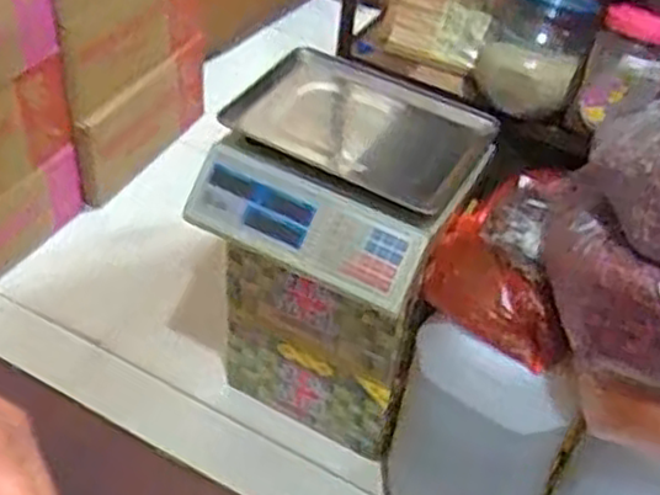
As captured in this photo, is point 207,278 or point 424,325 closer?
point 424,325

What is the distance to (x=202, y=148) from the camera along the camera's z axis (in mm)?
1855

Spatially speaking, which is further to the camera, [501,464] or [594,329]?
[501,464]

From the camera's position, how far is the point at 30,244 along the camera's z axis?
161.3 centimetres

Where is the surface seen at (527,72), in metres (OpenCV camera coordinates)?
(0.278, -0.247, 1.203)

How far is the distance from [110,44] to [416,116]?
0.749 meters

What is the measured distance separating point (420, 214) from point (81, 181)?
869 mm

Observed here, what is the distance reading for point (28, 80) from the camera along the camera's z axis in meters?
1.481

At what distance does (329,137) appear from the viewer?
118.9 centimetres

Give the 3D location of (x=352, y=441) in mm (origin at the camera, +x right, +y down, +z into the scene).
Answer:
(38, 320, 1410)

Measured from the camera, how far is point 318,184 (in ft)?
3.615

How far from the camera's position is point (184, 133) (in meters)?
1.874

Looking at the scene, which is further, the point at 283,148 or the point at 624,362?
the point at 283,148

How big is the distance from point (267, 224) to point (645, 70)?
49.6 centimetres

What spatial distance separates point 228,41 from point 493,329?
185.2 centimetres

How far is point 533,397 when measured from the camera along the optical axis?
1068 millimetres

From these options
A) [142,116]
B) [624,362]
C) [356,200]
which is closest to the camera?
[624,362]

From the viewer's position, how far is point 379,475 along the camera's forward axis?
1415 mm

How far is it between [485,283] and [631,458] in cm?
30.0

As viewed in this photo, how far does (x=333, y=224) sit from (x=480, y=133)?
25.5 cm

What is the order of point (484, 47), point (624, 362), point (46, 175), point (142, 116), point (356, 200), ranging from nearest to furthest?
point (624, 362) → point (356, 200) → point (484, 47) → point (46, 175) → point (142, 116)

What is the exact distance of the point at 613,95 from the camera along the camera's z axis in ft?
3.684

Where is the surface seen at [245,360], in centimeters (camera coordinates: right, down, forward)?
(-14.2, 19.0, 144.0)
